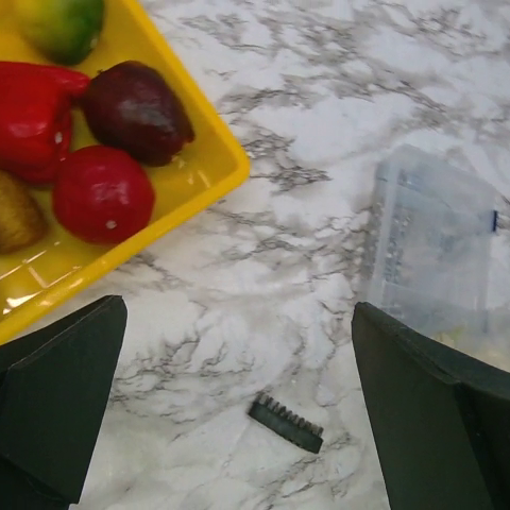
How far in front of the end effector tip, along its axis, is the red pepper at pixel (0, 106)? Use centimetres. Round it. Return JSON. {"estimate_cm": 18}
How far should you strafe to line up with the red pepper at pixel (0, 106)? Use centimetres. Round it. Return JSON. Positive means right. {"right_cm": -16}
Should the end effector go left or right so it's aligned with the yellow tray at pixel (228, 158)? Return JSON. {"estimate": "left"}
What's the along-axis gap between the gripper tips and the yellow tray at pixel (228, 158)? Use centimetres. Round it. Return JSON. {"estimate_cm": 20}
